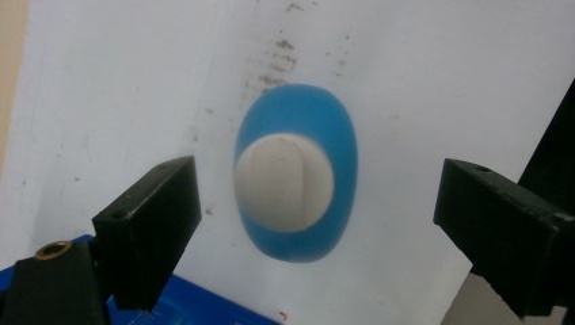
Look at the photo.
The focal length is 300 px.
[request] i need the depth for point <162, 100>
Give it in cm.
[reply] 29.4
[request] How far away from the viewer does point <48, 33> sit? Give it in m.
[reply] 0.300
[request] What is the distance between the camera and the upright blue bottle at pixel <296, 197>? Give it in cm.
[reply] 8.6
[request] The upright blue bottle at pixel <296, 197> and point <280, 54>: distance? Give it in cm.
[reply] 21.5
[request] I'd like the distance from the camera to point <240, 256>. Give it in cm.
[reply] 30.7
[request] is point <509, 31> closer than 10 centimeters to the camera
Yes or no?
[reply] no
